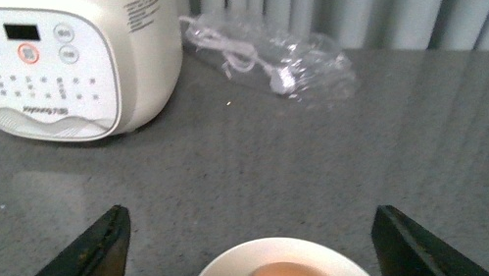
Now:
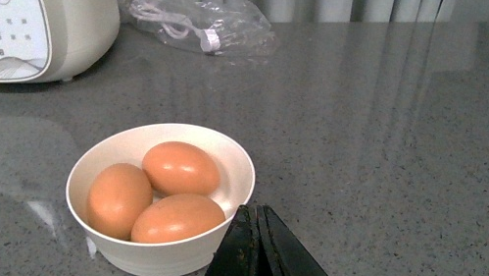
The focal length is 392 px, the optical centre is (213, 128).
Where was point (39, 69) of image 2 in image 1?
[106, 129]
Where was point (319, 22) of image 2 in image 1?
[395, 49]
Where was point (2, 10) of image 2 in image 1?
[69, 69]
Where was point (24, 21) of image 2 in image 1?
[92, 80]
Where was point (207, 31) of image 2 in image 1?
[281, 72]
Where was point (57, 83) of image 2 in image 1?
[120, 136]
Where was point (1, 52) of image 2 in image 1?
[65, 111]
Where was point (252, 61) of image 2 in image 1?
[331, 106]
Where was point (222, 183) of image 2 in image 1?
out of view
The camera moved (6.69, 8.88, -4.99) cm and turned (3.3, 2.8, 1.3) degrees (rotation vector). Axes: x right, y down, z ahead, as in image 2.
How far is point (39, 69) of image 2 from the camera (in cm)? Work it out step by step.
Match in image 1: (106, 129)
Lens distortion: small
Without the rotation = (106, 129) rotated by (-3.3, -2.8, -1.3) degrees = (85, 154)
Shift in y = 154 - 69 = 85 px
Pixels from centre = 154 - 128 = 26 px
Depth = (focal length * move down - pixels from centre * move ahead) / shift = (392 * 8.88 - 26 * (-4.99)) / 85 = (3480.96 - (-129.74)) / 85 = 3610.7 / 85 = 42.5 cm
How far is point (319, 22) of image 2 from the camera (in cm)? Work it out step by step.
Match in image 1: (395, 49)
Lens distortion: small
Without the rotation = (395, 49) rotated by (-3.3, -2.8, -1.3) degrees = (369, 70)
Shift in x = 369 - 319 = 50 px
Pixels from centre = 369 - 213 = 156 px
Depth = (focal length * move right - pixels from centre * move ahead) / shift = (392 * 6.69 - 156 * (-4.99)) / 50 = (2622.48 - (-778.44)) / 50 = 3400.92 / 50 = 68.0 cm
